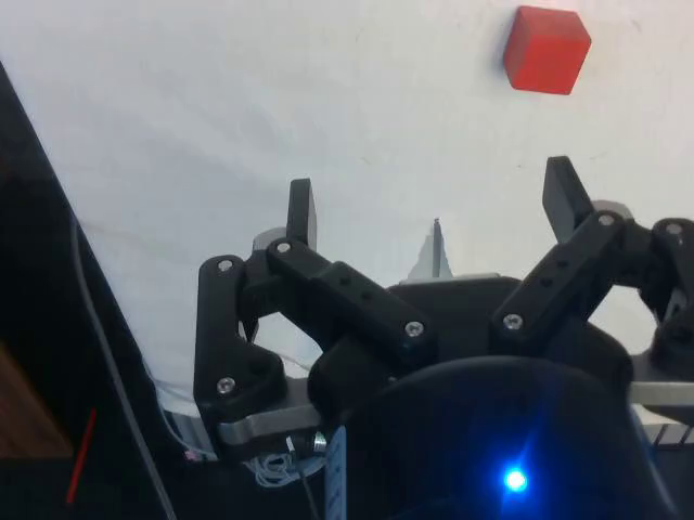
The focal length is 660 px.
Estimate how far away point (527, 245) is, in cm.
72.8
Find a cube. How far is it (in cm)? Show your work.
Pixel: (544, 49)
Edge pixels: (505, 45), (585, 55)
Size in pixels = sqrt((585 - 505)^2 + (55 - 45)^2) = 81 px
True size ≈ 6.8 cm
Distance from the camera = focal length * true size / size in pixels = 660 * 6.8 / 81 = 55.4 cm
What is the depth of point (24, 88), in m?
0.587
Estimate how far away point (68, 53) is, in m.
0.564
